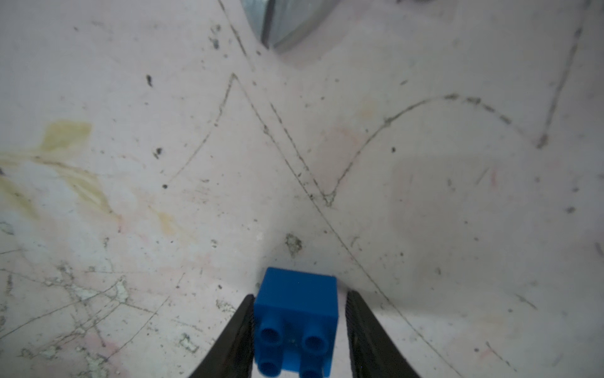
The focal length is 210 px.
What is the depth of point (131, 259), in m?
0.11
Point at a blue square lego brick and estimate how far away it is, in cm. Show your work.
Position in the image: (296, 300)
Endpoints: (254, 319), (335, 331)
Apparent span = sqrt((335 - 254)^2 + (331 - 319)^2) = 82 px
True span: about 3.0 cm
Distance = focal length * true span / apparent span = 210 * 3.0 / 82 = 7.7 cm
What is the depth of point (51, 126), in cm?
9.0
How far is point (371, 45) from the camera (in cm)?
6.7
